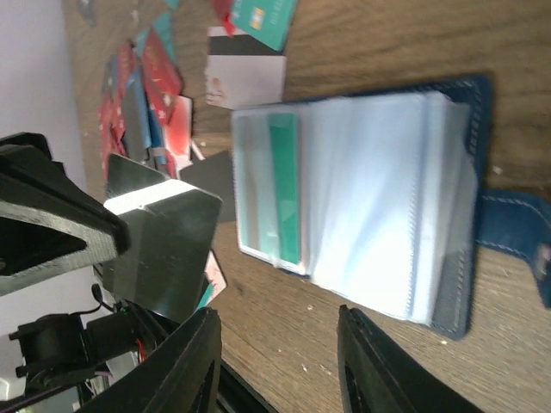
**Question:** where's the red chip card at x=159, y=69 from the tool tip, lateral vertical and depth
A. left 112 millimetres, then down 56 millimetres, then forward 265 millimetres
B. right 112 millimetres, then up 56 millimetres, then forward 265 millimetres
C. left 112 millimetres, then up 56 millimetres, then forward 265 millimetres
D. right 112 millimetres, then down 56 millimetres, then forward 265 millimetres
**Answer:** C. left 112 millimetres, then up 56 millimetres, then forward 265 millimetres

